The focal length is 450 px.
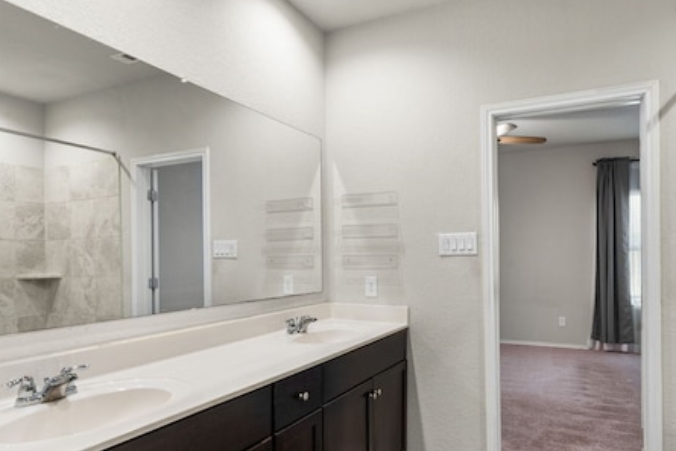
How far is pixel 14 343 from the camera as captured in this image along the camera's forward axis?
4.55 feet

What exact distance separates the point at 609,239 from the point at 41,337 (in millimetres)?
5385

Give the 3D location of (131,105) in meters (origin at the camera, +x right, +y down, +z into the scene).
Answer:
(-0.73, -0.43, 1.75)

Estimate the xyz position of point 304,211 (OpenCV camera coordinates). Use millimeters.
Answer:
(-178, -71, 2609)

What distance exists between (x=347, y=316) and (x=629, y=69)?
1903mm

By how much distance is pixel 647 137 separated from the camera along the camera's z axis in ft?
6.32

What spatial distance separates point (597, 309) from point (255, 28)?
4789 mm

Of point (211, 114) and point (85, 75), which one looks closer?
point (85, 75)

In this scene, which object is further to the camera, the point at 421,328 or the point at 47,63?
the point at 421,328

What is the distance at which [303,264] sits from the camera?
255 cm

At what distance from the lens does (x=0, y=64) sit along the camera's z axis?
1.44 metres

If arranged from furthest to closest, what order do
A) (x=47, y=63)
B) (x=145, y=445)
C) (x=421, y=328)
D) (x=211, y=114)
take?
(x=421, y=328)
(x=211, y=114)
(x=47, y=63)
(x=145, y=445)

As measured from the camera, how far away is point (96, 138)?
1653mm

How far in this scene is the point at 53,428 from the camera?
4.14ft

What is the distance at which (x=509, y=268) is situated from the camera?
563 centimetres

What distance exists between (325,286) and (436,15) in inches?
64.5

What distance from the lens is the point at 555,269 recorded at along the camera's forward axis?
5.37 m

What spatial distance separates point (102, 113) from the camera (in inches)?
65.8

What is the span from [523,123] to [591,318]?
8.27 feet

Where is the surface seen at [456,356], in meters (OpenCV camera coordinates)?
(0.64, 0.70, 2.33)

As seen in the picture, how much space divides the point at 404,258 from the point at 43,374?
5.49ft

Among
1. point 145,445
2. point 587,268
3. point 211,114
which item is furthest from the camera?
point 587,268

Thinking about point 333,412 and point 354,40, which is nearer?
point 333,412
